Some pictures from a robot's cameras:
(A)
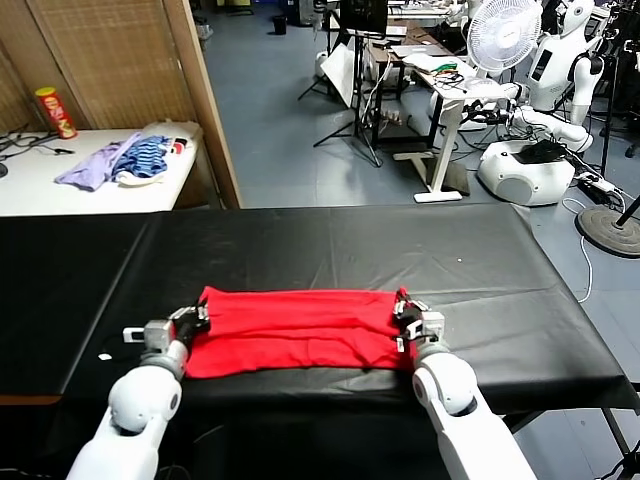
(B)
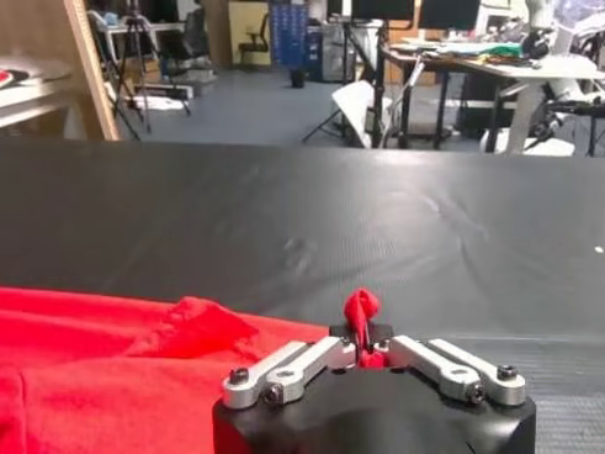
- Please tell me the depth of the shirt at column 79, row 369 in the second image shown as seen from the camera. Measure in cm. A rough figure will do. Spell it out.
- nineteen centimetres
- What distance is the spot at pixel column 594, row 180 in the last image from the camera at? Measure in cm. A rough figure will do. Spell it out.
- forty-two centimetres
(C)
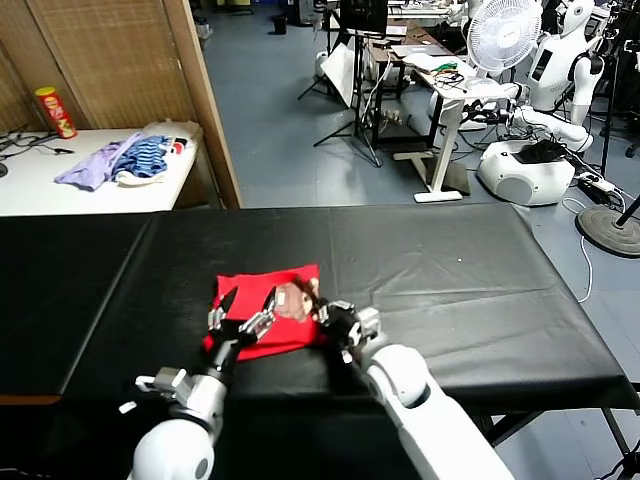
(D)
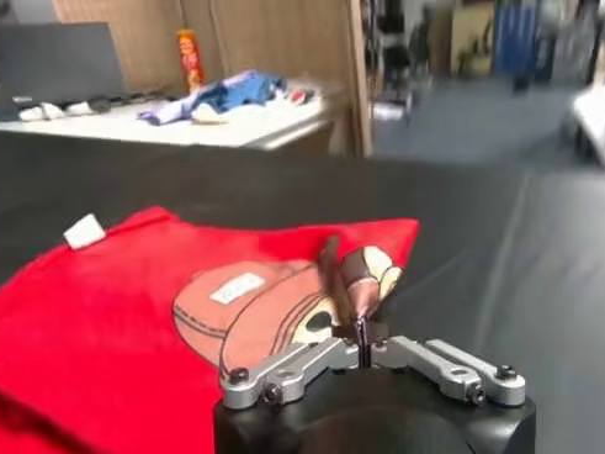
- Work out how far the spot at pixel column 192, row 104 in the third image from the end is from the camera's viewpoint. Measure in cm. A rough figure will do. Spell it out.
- four hundred fifty-seven centimetres
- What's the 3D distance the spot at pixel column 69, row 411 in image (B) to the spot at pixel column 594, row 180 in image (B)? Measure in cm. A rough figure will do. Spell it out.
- fifty centimetres
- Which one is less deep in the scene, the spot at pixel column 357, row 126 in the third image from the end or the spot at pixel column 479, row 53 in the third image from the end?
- the spot at pixel column 479, row 53 in the third image from the end
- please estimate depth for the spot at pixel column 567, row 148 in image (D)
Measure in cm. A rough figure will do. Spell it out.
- two hundred fifteen centimetres
